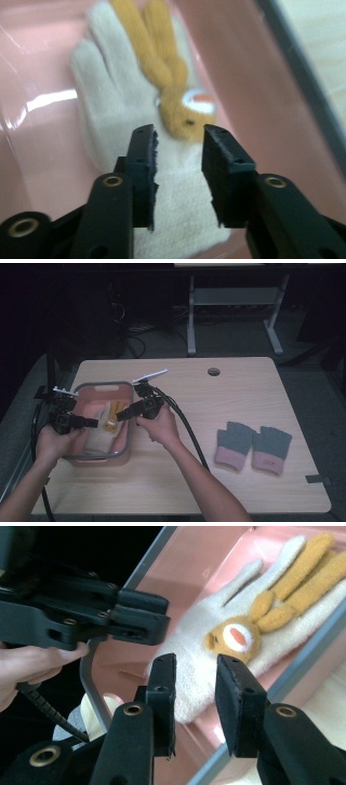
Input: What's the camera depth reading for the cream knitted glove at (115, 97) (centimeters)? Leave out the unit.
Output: 15.8
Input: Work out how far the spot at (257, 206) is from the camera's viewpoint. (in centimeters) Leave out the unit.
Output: 7.0
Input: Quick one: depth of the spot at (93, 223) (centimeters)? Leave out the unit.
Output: 5.4
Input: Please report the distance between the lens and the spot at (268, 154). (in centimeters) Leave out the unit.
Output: 19.5
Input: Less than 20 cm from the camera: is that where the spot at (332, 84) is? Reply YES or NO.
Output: NO
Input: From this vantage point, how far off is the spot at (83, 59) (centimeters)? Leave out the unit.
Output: 16.3
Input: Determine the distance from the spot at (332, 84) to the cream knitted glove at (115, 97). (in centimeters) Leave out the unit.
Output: 25.9
